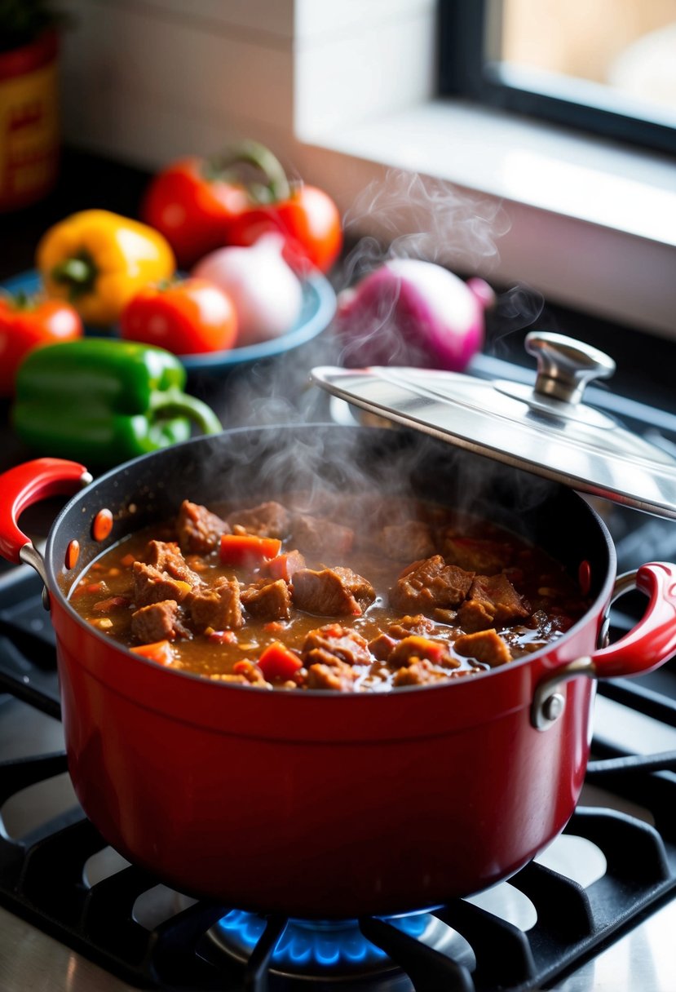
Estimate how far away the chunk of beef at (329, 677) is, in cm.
117.6
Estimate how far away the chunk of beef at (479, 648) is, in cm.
119.6
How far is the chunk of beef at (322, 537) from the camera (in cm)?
128.8
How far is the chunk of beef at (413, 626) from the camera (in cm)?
122.2
